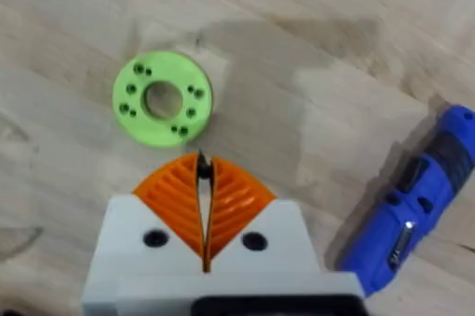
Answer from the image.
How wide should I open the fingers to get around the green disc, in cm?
8.9

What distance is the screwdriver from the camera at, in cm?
31.1

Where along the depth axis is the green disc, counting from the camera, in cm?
32.1

